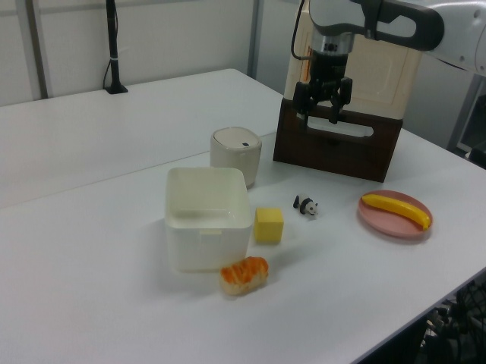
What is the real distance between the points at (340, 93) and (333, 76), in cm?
10.2
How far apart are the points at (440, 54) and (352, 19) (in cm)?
15.2
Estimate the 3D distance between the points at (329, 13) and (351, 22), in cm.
4.4
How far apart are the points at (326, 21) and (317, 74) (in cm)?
18.4
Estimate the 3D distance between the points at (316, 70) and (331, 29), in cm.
17.2
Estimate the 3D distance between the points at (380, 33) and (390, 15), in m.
0.032
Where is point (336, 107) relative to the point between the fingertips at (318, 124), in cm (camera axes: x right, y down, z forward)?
4.0, -4.0, 0.3
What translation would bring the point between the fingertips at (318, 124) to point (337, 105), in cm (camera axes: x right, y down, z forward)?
4.2, -4.4, -0.7
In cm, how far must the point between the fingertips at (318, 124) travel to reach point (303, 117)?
6.1
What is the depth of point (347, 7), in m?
0.756
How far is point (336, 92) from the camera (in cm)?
100.7
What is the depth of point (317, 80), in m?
0.974
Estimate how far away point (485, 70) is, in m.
0.656
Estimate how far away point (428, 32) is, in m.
0.673
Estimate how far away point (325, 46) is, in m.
0.927
